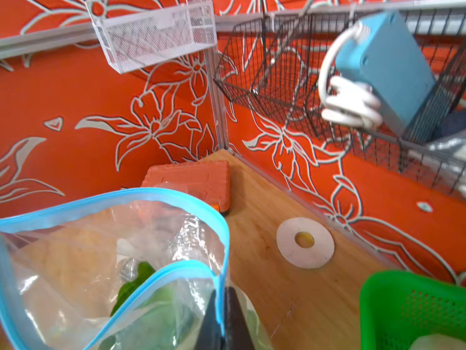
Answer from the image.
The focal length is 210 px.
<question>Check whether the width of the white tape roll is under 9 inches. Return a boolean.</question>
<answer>True</answer>
